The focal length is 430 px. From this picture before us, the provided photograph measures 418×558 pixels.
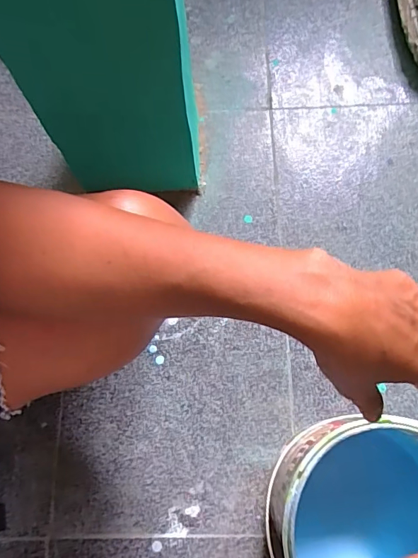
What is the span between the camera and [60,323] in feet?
0.943

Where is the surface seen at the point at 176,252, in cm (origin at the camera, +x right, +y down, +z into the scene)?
(-1.8, -1.6, 23.4)

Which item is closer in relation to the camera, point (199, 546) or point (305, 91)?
point (199, 546)

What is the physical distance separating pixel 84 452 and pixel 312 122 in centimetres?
58.6

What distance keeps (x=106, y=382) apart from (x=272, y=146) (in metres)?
0.434

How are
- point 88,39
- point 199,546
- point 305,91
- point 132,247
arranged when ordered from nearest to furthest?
1. point 132,247
2. point 88,39
3. point 199,546
4. point 305,91

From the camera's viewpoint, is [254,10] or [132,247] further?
[254,10]

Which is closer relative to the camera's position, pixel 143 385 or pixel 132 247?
pixel 132 247

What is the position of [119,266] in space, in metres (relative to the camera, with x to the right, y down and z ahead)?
(-0.048, -0.008, 0.234)

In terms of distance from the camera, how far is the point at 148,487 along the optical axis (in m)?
0.554

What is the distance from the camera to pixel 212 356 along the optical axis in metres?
0.595

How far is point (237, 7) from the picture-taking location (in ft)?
2.470

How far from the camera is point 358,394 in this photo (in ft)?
0.869

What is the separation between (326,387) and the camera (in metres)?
0.578

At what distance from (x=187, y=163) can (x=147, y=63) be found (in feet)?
0.532

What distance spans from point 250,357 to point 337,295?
1.280 ft

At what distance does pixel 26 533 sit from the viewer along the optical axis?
1.778ft

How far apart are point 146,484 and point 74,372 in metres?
0.301

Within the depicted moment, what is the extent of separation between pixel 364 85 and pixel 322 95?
7.2 centimetres

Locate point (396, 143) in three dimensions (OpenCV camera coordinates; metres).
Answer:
(0.292, -0.216, 0.670)

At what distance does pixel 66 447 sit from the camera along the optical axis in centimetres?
56.8

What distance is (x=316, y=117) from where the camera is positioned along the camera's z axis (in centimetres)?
69.2

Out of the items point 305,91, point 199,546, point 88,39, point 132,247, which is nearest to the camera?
point 132,247
